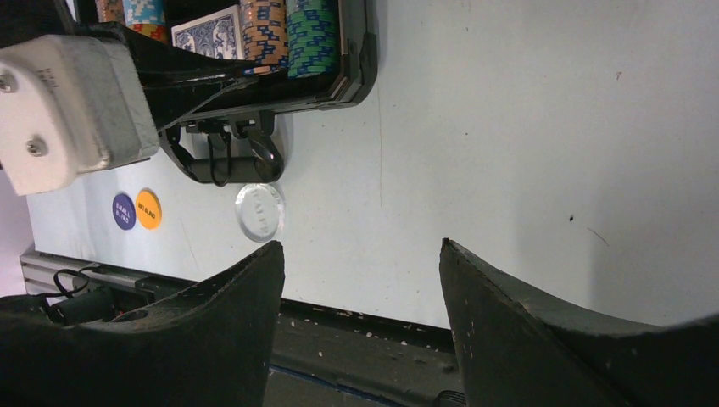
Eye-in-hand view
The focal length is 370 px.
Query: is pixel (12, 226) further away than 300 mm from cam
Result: Yes.
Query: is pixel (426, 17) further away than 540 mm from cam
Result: No.
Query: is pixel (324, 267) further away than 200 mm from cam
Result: Yes.
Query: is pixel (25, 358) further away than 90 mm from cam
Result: No.
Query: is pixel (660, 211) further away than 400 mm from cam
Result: No.
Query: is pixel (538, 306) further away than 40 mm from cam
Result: Yes.
